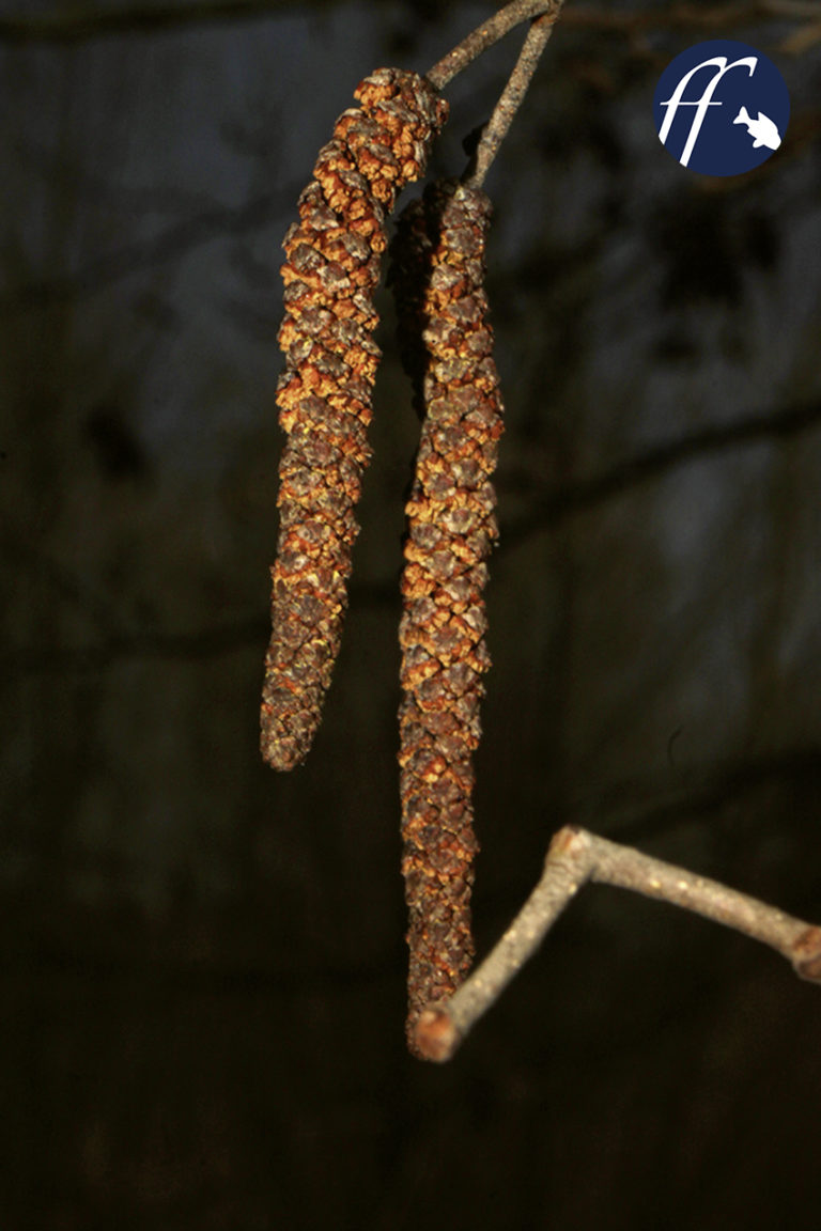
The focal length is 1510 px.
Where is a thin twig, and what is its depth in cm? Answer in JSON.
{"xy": [510, 98], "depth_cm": 13.1}
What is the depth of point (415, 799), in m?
0.140
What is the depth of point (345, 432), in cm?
12.7
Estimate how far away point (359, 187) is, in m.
0.125
